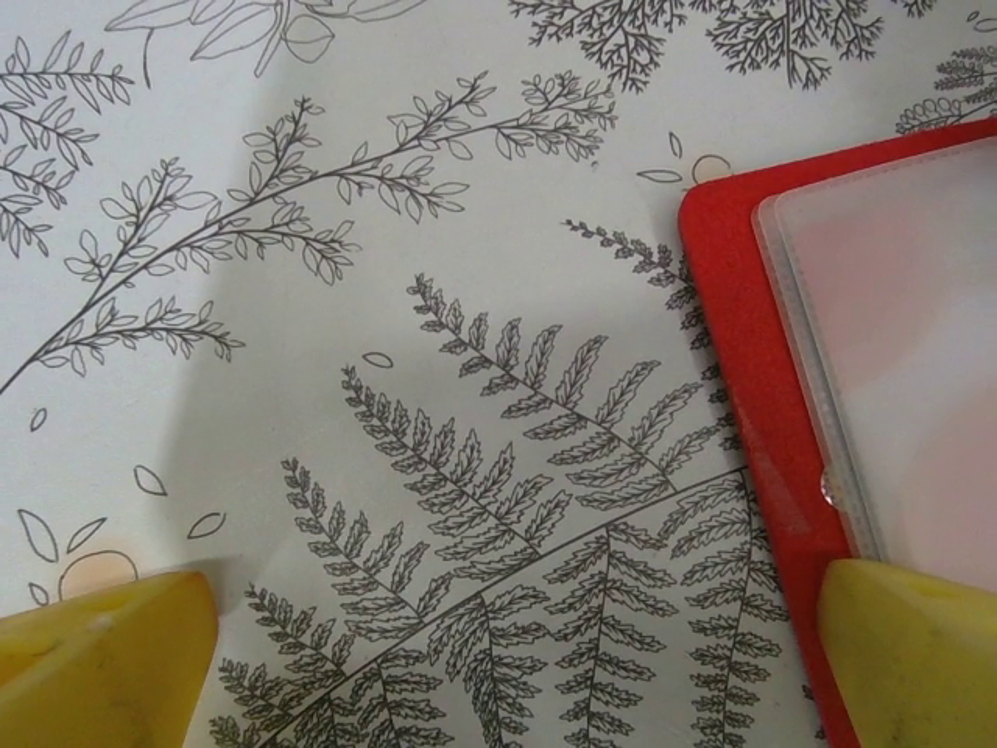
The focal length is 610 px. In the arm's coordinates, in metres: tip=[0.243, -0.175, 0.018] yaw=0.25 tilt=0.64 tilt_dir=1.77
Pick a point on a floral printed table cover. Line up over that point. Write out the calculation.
Floral printed table cover: at (354, 338)
Where the gripper would land: (514, 592)
Error right in the image ≈ -0.026 m
Error up in the image ≈ 0.043 m
Image right, in the arm's axes = (cos(yaw), sin(yaw)) = (cos(0.25), sin(0.25)) = (0.969, 0.247)
Image up, in the arm's axes = (-sin(yaw), cos(yaw)) = (-0.247, 0.969)
Move = error right × image right + error up × image up = -0.026 × (0.969, 0.247) + 0.043 × (-0.247, 0.969) = (-0.036, 0.035) m
New position = tip + move = (0.243, -0.175) + (-0.036, 0.035) = (0.207, -0.140) m
Distance to move = √((-0.036)² + 0.035²) = 0.050 m
Lined up before moving (within 0.02 m)? 0.050 ≥ 0.02, so no
